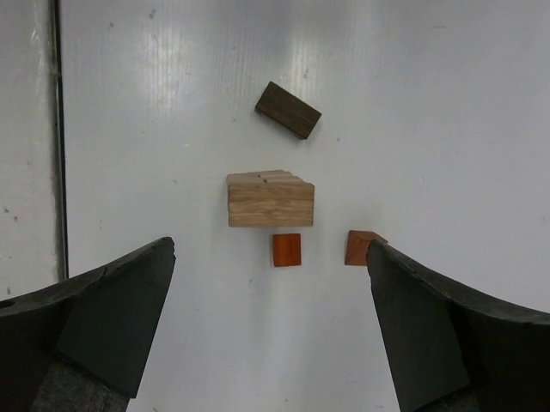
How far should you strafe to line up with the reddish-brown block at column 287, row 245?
right 1.0 cm
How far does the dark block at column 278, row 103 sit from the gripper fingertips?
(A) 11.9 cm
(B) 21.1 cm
(B)
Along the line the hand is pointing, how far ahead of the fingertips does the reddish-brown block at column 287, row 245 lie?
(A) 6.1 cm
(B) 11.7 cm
(B)
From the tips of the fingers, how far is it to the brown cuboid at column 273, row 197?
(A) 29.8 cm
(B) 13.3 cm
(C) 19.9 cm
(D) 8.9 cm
(D)
